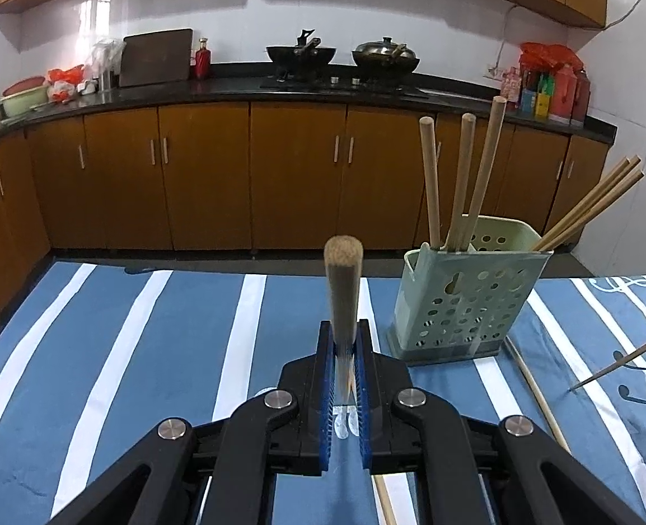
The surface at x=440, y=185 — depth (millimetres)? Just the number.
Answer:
1450
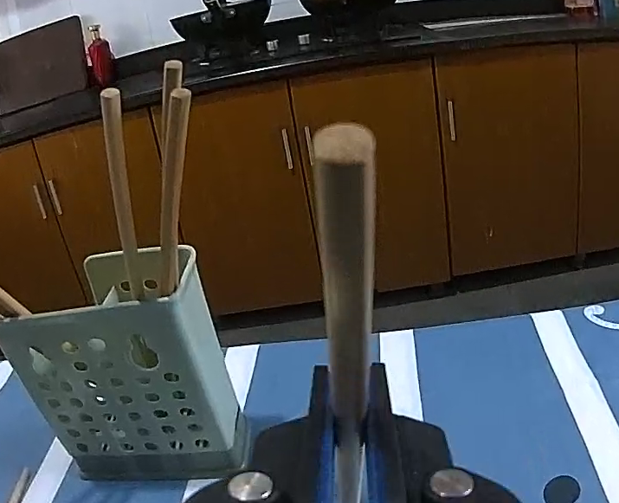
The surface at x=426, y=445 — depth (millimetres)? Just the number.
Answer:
91
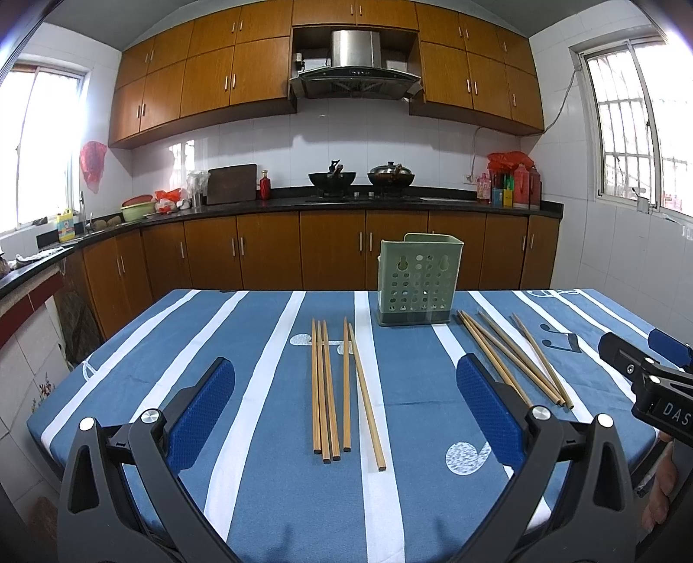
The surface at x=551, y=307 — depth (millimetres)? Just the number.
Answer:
476
